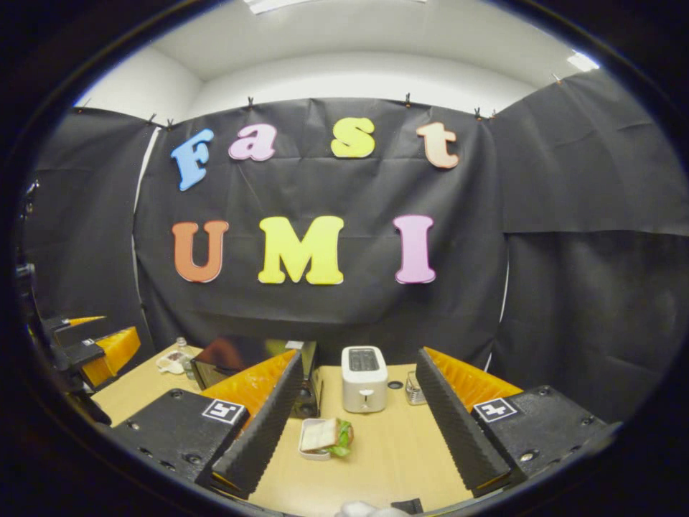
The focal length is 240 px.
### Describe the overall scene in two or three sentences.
A wide-angle view shows a light wooden table with a few kitchen items on it, between the dark jaws of a gripper. Behind the table hang black curtains decorated with large colourful letters. The ceiling and the wall above the curtains are white.

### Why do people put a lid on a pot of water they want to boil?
To keep heat in so it boils faster

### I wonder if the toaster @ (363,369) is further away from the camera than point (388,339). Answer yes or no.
no

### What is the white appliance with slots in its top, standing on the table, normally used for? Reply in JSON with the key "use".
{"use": "toasting slices of bread"}

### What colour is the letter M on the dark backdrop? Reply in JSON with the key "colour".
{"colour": "yellow"}

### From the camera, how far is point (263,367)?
The z-distance from the camera to point (263,367) is 11.5 cm.

